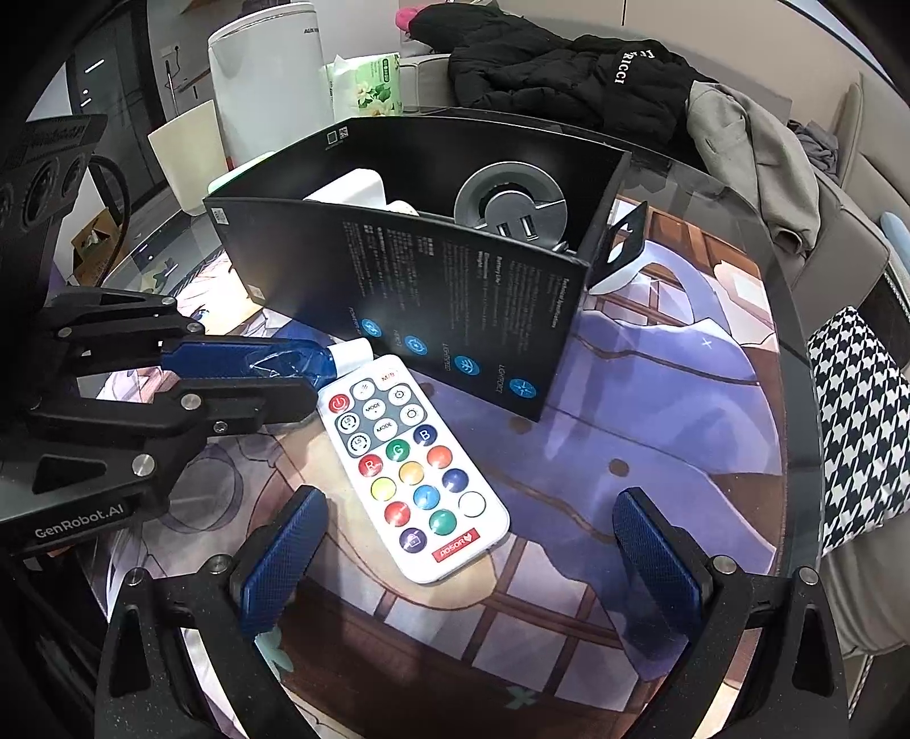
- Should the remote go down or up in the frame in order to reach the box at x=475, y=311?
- up
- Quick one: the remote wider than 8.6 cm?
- no
